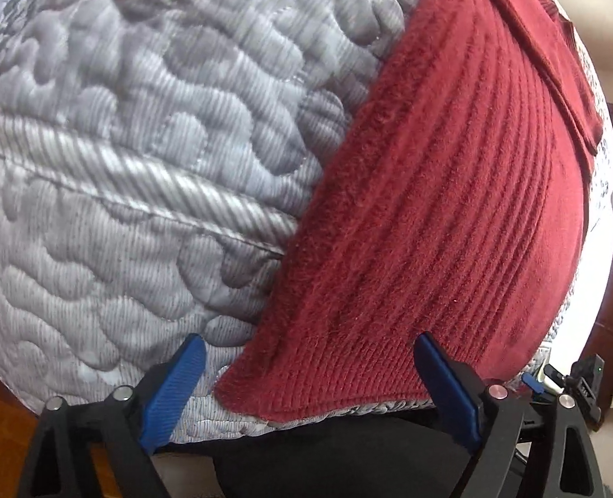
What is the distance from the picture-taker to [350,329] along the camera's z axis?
0.14 m

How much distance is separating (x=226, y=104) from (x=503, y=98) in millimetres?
172

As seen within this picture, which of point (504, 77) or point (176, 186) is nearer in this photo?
point (176, 186)

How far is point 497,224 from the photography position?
0.540ft

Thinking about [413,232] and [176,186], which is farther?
[413,232]

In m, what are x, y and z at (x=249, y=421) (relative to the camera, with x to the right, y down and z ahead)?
(-0.036, 0.107, 0.147)

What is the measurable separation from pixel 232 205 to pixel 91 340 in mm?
81

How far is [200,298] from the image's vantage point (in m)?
0.11

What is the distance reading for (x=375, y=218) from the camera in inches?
4.61

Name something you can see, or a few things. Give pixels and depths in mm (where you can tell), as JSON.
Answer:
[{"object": "grey quilted mattress", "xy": [129, 140]}, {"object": "red knit garment", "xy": [436, 221], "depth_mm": 132}]

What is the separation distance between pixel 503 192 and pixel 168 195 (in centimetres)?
19.9

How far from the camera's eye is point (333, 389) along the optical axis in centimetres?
15.4

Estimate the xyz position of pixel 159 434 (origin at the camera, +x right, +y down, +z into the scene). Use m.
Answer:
(-0.046, 0.057, 0.063)

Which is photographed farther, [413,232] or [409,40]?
[413,232]

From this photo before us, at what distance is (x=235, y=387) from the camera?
0.13 metres

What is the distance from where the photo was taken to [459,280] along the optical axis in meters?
0.16

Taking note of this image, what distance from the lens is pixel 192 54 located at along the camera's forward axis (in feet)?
0.22
